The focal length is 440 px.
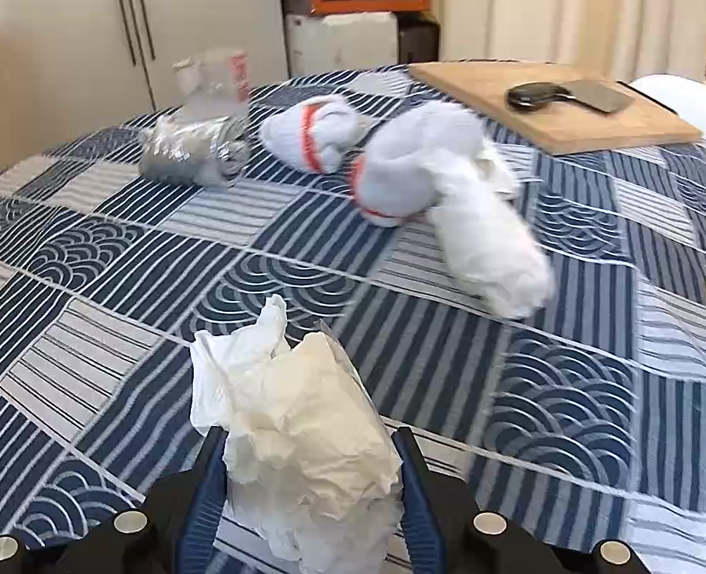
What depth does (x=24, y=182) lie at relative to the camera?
35.9cm

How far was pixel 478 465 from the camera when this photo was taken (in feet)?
0.514

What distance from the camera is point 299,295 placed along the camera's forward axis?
8.86 inches

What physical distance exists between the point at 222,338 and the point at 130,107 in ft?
4.920

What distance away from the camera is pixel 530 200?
0.980 feet

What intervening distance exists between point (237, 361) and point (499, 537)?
0.265ft

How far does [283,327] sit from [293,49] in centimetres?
155.7

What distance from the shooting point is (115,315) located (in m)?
0.216

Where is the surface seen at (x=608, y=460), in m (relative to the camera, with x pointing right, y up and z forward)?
(0.110, -0.069, 0.154)

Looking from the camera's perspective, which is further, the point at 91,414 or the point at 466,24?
the point at 466,24

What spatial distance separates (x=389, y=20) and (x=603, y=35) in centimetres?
68.1

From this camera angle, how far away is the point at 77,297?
0.225 metres

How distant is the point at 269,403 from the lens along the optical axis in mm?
104

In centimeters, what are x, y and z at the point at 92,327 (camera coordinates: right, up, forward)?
(-13.9, -2.0, 20.8)

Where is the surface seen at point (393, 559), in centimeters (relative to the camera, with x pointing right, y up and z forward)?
(1.6, -9.1, 12.9)

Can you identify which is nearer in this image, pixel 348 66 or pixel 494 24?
pixel 494 24

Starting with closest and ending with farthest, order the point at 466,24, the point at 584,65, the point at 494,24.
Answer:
the point at 584,65
the point at 494,24
the point at 466,24

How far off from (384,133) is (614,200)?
215 millimetres

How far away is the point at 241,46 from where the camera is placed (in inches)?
53.09

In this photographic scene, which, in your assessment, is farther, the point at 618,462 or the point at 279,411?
the point at 618,462

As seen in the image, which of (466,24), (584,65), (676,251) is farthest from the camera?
(466,24)

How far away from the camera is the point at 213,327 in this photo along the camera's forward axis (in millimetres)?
208

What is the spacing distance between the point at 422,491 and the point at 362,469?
0.015 metres
